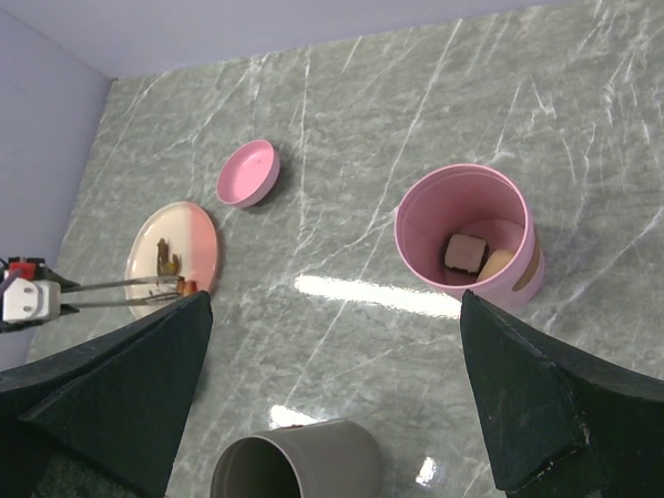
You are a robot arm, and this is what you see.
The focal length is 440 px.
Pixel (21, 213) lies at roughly 34.7 inches from the camera.
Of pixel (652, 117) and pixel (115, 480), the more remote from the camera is pixel (652, 117).
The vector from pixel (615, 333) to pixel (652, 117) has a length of 8.8 inches.
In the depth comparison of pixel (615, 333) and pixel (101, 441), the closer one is pixel (101, 441).
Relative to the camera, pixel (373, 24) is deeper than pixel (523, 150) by 5.6 inches.
